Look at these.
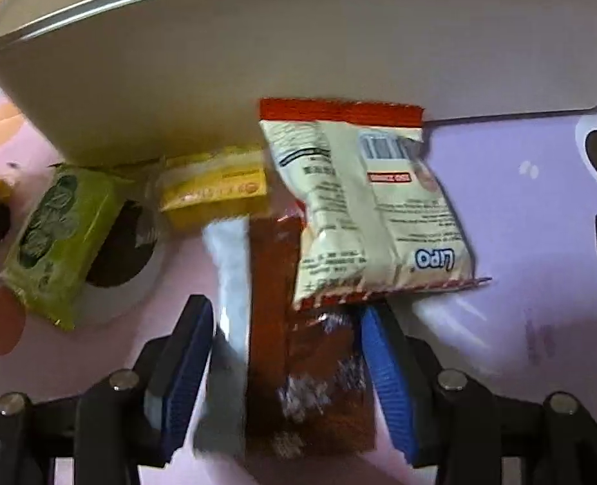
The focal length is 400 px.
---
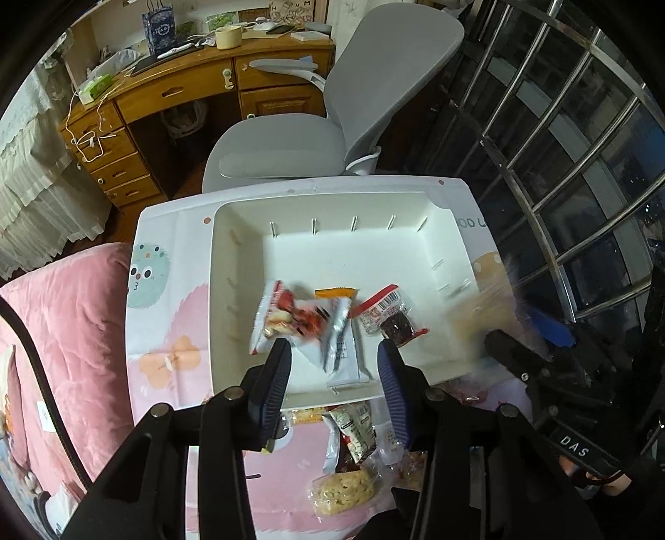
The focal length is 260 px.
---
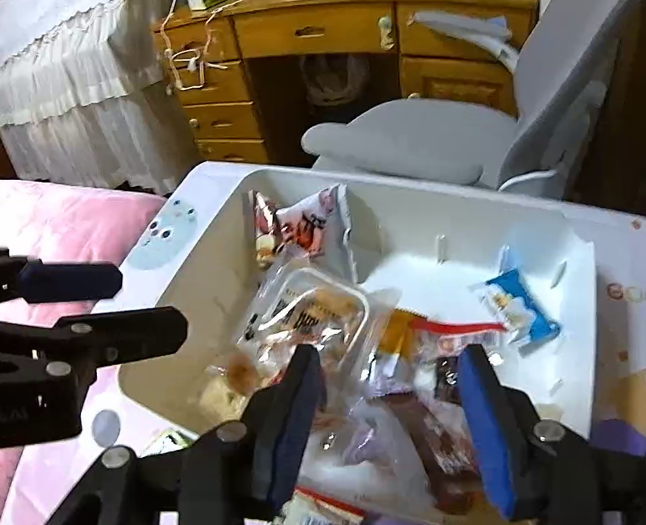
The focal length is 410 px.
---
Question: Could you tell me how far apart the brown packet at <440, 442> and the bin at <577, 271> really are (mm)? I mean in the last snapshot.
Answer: 179mm

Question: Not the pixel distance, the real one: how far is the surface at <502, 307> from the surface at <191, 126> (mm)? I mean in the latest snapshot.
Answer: 1415mm

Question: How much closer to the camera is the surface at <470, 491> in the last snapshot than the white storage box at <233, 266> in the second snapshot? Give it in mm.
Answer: 126mm

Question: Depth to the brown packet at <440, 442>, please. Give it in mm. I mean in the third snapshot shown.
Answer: 222mm

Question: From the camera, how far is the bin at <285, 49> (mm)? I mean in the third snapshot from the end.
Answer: 120mm

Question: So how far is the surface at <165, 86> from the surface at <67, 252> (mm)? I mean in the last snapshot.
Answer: 898mm

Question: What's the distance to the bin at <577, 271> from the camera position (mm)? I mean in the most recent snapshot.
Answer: 278mm

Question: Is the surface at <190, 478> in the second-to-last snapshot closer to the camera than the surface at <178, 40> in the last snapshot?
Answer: Yes

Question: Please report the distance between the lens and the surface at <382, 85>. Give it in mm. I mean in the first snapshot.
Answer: 141mm

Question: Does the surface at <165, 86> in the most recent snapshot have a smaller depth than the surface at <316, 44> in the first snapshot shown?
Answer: No

